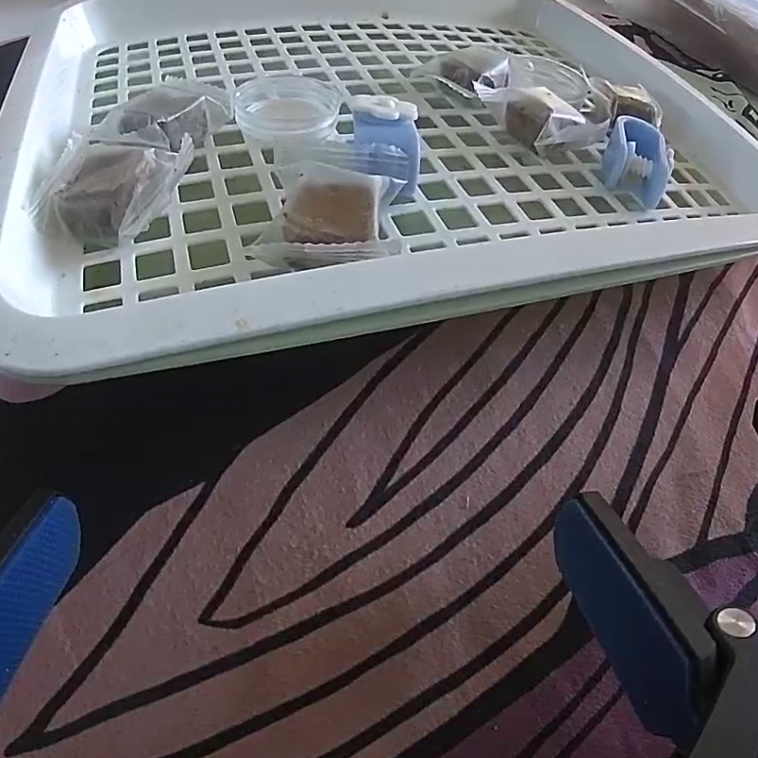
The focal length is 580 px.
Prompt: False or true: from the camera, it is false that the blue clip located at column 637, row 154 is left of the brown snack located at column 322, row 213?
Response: True.

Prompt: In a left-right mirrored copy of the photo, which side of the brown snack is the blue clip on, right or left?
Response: Left.

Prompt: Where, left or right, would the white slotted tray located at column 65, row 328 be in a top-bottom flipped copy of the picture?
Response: Left.

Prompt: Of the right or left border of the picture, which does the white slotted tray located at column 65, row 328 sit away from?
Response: Right.

